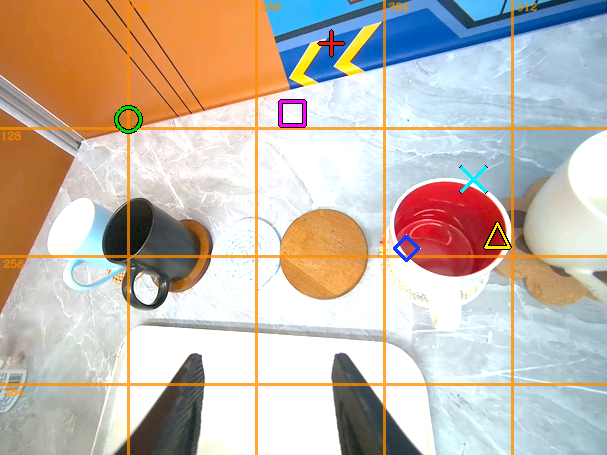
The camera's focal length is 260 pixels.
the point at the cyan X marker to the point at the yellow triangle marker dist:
12 centimetres
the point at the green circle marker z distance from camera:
57 centimetres
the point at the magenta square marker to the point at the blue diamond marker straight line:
28 centimetres
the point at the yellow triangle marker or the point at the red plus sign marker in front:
the point at the yellow triangle marker
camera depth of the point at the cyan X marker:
33 centimetres
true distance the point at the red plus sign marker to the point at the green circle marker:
49 centimetres
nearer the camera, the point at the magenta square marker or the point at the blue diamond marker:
the point at the blue diamond marker
